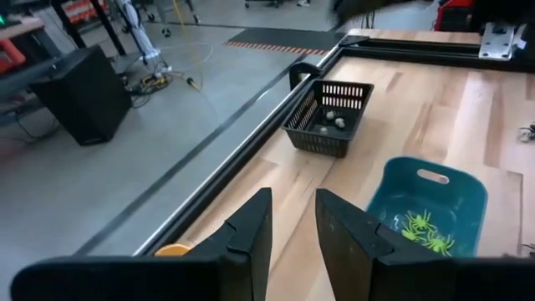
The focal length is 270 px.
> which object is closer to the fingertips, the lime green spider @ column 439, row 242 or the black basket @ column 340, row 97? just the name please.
lime green spider
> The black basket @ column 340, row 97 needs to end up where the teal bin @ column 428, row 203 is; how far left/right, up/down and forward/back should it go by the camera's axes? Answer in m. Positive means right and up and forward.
(+0.065, -0.166, -0.169)
